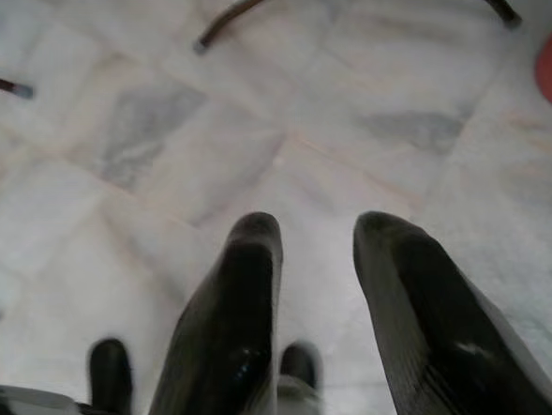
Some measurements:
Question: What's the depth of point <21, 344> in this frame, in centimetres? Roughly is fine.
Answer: 67 cm

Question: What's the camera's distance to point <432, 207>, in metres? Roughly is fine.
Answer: 0.68 m

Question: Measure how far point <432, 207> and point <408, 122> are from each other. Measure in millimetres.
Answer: 176 mm

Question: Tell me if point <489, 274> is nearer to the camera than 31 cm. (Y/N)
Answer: N

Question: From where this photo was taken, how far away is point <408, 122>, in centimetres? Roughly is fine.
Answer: 74 cm

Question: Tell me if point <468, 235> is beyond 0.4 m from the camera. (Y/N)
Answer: Y

